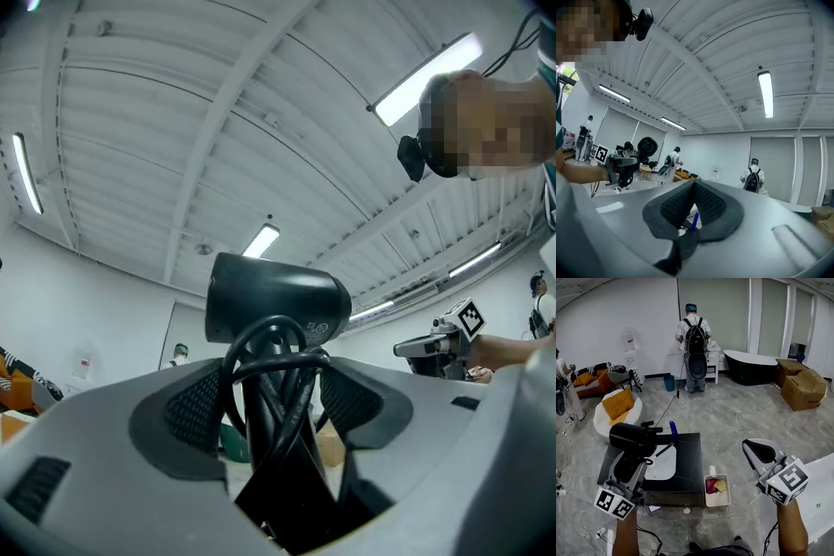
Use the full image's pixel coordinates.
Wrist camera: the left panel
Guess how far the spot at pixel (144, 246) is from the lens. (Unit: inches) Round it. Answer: 84 in.
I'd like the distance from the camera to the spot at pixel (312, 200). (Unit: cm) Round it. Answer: 168 cm.
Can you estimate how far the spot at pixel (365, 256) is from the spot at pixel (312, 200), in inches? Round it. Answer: 56 in.
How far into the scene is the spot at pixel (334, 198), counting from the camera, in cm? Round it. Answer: 165 cm.
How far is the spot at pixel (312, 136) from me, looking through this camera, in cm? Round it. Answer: 114 cm.
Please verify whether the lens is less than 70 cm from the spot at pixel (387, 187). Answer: No.
